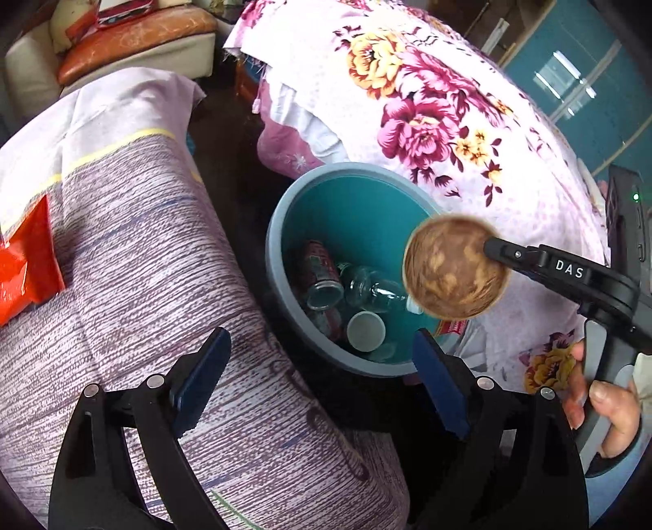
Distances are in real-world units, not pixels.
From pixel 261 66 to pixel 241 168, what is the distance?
445mm

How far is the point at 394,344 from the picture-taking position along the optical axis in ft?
1.049

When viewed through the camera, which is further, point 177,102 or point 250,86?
point 250,86

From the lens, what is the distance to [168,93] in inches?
8.59

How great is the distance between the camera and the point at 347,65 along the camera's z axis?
0.957 ft

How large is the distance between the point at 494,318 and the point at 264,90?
65.7cm

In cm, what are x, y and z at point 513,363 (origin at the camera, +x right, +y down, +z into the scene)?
(30.0, 15.1, 27.6)

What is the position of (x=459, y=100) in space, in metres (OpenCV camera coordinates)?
(0.176, -0.205, 0.225)

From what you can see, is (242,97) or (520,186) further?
(242,97)

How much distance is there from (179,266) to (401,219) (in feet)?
0.937

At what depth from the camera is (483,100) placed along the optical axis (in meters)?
0.238

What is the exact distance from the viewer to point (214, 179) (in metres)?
0.796

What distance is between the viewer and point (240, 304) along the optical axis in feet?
0.448

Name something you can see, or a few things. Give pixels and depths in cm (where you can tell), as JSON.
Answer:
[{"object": "orange-red snack wrapper", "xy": [27, 261]}, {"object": "white cup", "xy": [366, 331], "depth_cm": 34.9}, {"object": "pink floral quilt", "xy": [428, 94], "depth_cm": 24.0}, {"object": "striped purple bedcover", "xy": [155, 285], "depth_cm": 12.2}, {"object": "teal trash bin", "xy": [351, 192], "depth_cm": 30.5}, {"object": "red can", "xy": [320, 271]}]

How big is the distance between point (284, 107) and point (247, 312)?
0.452 metres

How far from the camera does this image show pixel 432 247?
208mm

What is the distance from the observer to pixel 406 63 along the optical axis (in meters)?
0.241

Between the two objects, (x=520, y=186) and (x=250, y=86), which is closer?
(x=520, y=186)
